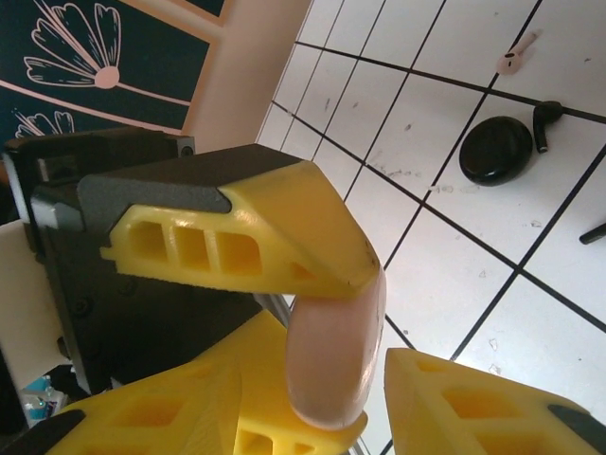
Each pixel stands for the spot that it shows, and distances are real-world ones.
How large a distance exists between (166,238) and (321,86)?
1.529 feet

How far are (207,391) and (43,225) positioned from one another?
0.073 meters

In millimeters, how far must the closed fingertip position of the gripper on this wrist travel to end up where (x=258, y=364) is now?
32

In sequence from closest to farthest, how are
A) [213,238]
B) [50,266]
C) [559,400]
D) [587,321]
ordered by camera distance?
1. [559,400]
2. [213,238]
3. [50,266]
4. [587,321]

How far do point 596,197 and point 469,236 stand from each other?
82 millimetres

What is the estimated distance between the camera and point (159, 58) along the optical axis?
0.609 meters

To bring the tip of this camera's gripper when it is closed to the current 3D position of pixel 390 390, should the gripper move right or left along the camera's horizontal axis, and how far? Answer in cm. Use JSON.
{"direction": "right", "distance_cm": 1.8}

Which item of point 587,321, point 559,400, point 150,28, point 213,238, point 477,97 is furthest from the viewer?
point 150,28

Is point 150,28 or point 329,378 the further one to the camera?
point 150,28

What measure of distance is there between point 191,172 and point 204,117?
2.098 ft

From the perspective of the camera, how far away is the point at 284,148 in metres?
0.563

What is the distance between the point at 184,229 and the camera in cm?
8.6

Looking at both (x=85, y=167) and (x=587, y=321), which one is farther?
(x=587, y=321)

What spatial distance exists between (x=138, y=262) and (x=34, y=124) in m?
0.647

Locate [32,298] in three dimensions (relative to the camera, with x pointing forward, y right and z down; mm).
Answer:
(117, -86, 21)

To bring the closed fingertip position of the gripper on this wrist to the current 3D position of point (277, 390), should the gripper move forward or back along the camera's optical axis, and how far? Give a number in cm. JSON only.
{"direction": "forward", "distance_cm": 2.0}

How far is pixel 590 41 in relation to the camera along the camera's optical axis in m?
0.234

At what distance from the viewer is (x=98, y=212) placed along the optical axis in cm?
8.9

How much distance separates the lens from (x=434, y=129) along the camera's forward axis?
1.072ft

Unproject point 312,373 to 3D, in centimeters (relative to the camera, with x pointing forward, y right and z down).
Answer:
(8.9, 0.2, 3.4)

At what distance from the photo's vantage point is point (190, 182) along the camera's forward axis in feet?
0.265

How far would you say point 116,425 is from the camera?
6.1 centimetres

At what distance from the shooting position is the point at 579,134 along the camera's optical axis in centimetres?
22.8

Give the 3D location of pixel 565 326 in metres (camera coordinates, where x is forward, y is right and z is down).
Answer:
(0.215, 0.153, 0.055)

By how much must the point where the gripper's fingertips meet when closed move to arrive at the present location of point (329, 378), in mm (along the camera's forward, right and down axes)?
(-5, 4, 0)
